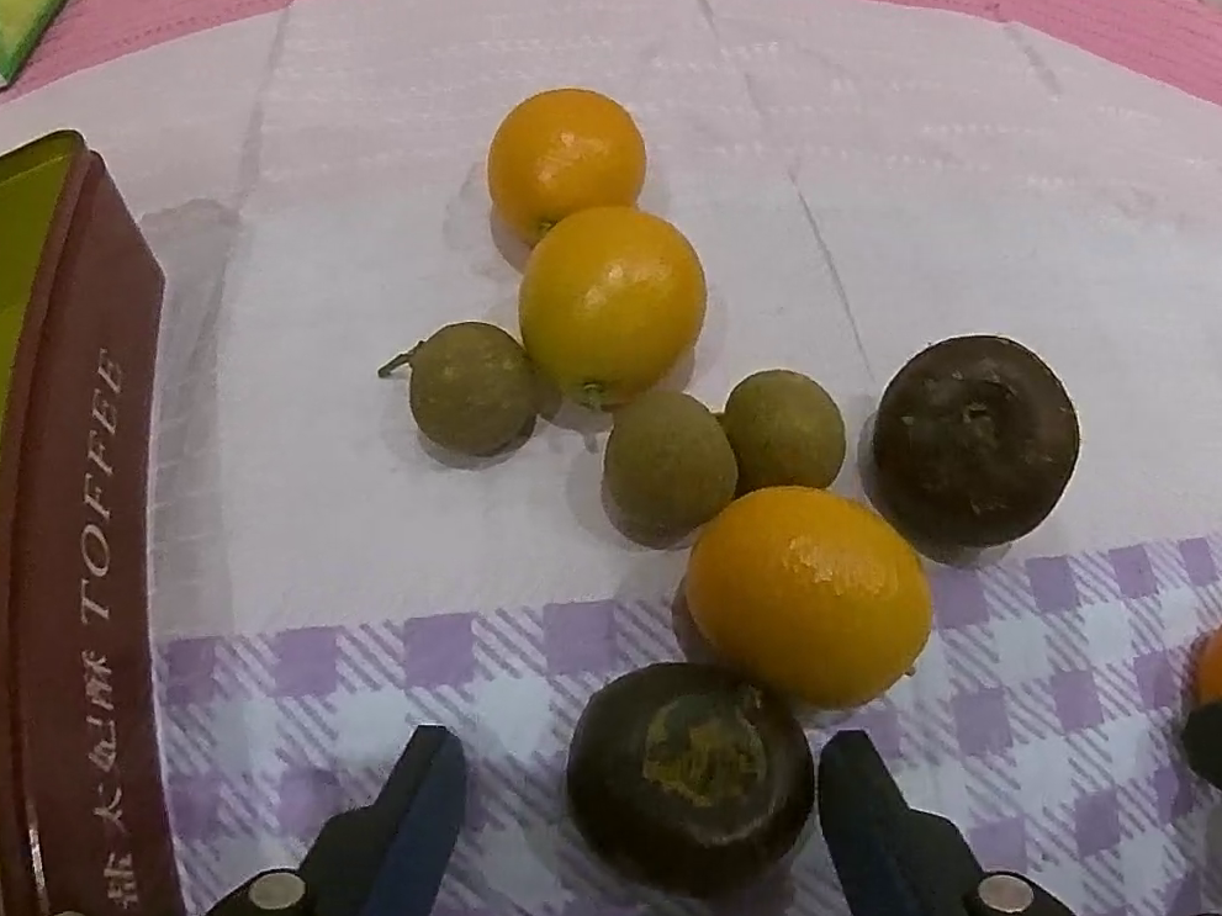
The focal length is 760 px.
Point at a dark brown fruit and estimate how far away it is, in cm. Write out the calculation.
Position in the image: (686, 764)
Opposite edges: (572, 744), (809, 812)
Size in pixels = √((809 − 572)² + (812 − 744)²) = 247 px
Physical size ≈ 3.8 cm
Depth = focal length × physical size / size in pixels = 760 × 3.8 / 247 = 11.7 cm
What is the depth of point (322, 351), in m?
0.154
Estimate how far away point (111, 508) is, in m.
0.122
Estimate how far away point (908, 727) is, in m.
0.134
